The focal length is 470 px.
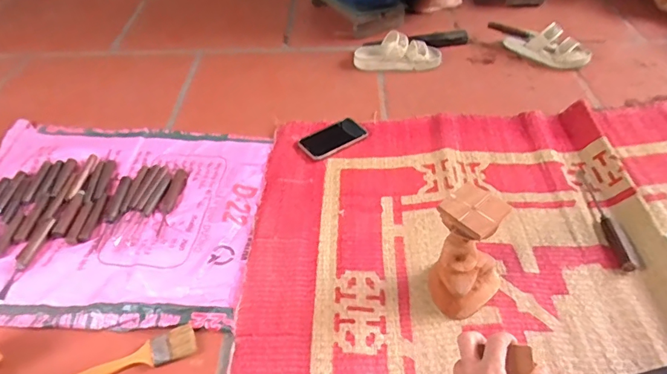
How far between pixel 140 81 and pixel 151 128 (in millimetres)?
191

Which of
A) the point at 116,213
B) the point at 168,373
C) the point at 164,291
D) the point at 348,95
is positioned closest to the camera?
the point at 168,373

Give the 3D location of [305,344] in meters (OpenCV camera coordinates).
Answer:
(-0.042, 0.236, 0.700)

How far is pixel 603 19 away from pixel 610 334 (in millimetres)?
807

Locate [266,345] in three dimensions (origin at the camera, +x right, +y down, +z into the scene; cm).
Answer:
(-10.0, 23.6, 69.4)

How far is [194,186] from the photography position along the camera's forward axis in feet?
3.03

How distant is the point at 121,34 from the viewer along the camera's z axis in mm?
1338

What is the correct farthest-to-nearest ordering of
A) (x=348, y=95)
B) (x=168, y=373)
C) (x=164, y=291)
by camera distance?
1. (x=348, y=95)
2. (x=164, y=291)
3. (x=168, y=373)

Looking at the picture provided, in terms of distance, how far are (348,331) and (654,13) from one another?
1.12 metres

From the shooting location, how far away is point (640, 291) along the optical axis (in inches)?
28.83

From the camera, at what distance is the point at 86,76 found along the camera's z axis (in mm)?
1177

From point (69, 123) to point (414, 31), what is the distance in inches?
36.82

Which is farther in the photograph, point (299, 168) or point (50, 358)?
point (299, 168)

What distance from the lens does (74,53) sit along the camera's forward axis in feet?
4.10

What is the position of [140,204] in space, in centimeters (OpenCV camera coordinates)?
(-36.8, 3.4, 89.0)

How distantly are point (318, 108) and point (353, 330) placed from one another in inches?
22.27

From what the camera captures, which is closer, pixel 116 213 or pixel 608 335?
pixel 608 335

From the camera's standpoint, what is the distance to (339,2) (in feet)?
4.04

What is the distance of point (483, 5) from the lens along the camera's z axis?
1474mm

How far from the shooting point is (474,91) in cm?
115.5

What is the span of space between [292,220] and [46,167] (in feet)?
1.75

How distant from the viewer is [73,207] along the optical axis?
0.88 metres

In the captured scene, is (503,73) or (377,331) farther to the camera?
(503,73)
